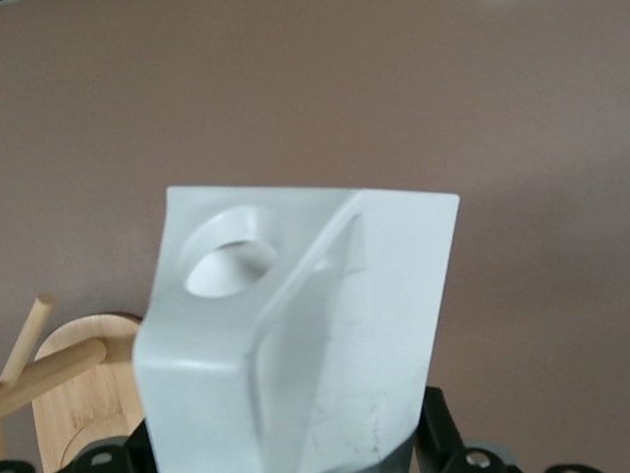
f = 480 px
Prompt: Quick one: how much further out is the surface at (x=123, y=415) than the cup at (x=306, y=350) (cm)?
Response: 30.9 cm.

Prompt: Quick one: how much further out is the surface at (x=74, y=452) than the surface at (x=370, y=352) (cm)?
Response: 29.5 cm.

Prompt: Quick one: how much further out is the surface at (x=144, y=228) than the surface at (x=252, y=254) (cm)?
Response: 33.0 cm.

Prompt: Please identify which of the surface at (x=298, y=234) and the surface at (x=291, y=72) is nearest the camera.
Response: The surface at (x=298, y=234) is nearer the lens.

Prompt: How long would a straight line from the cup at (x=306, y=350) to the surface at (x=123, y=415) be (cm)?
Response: The distance is about 37.6 cm.

